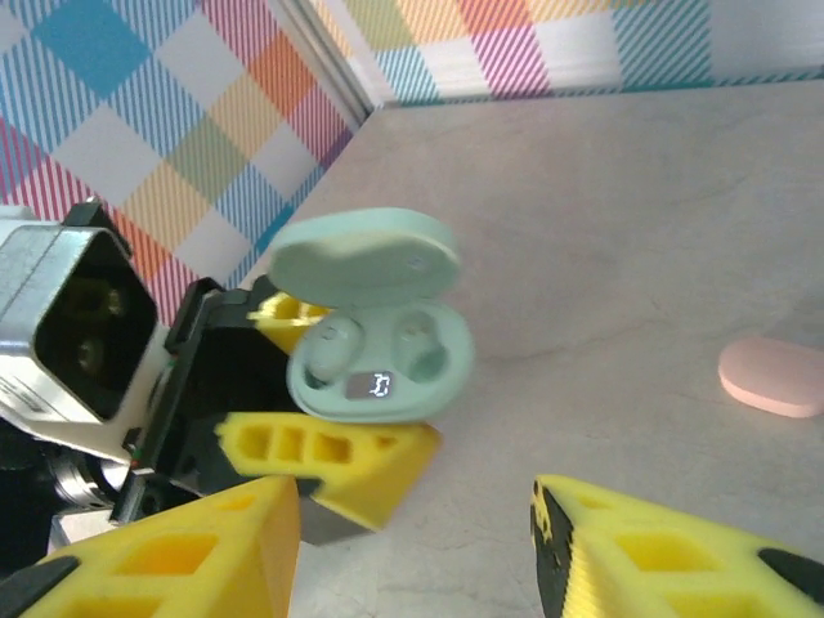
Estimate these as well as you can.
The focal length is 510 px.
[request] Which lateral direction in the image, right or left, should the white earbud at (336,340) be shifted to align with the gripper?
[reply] Right
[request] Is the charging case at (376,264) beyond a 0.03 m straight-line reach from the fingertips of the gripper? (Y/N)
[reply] Y
